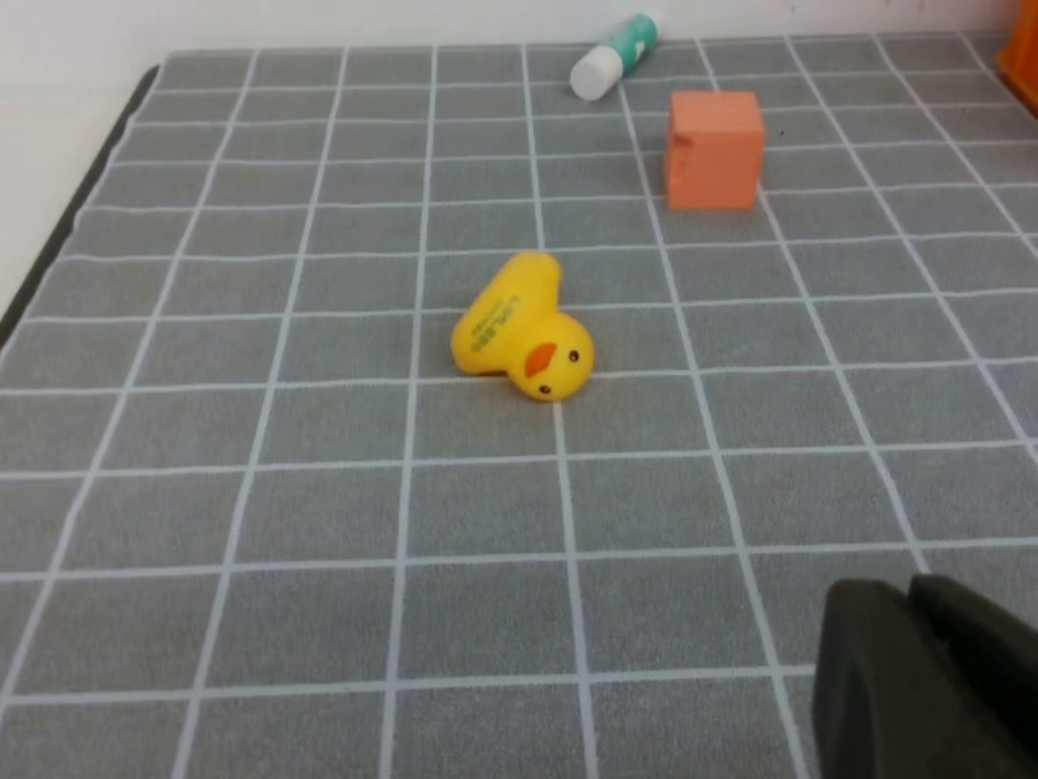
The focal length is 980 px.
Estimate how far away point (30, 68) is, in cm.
56.6
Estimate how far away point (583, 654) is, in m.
0.259
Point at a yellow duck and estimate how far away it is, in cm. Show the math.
Pixel: (523, 327)
Endpoints: (482, 293), (588, 381)
Size in pixels = sqrt((588 - 482)**2 + (381 - 293)**2) = 138 px
Actual size ~ 4.6 cm
Distance = focal length * actual size / size in pixels = 980 * 4.6 / 138 = 32.7 cm
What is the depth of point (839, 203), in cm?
42.8
